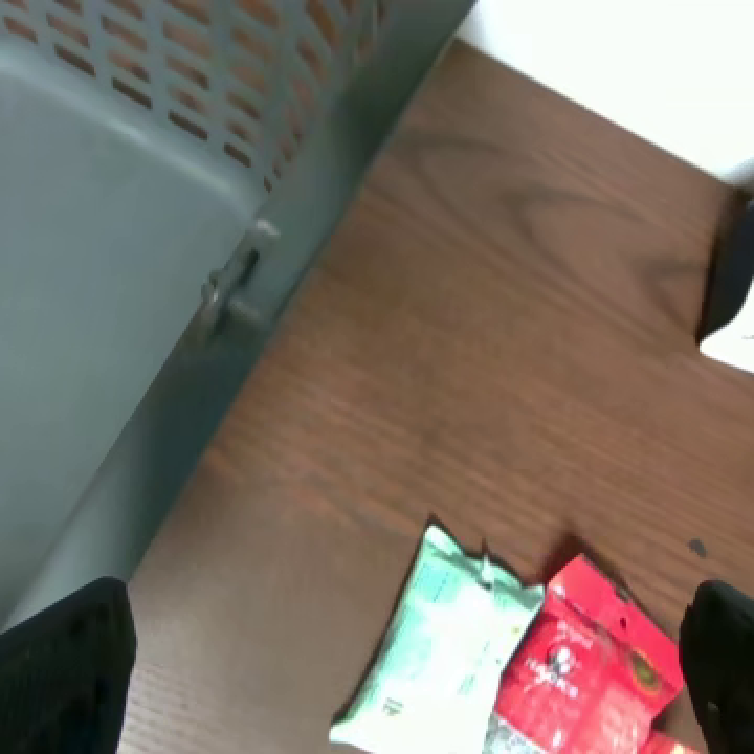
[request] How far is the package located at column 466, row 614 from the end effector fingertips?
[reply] The distance from the fingertips to the package located at column 466, row 614 is 32.2 centimeters.
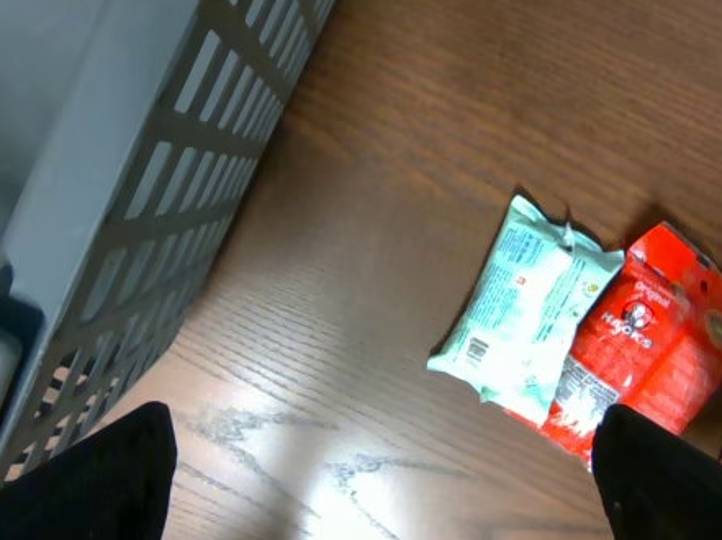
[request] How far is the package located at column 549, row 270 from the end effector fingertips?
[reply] The distance from the fingertips to the package located at column 549, row 270 is 27.3 centimeters.
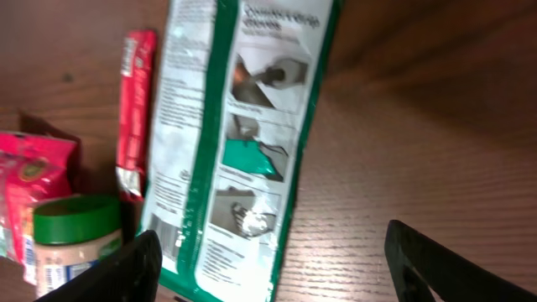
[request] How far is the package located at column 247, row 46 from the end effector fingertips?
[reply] The distance from the fingertips to the package located at column 247, row 46 is 14.2 centimeters.
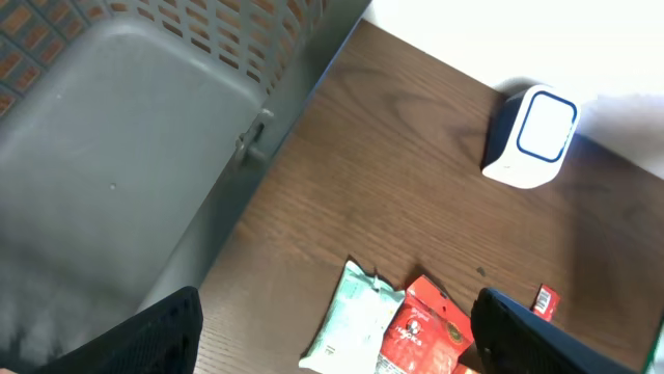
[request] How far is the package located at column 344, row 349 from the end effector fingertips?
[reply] The distance from the fingertips to the package located at column 344, row 349 is 32.3 centimeters.
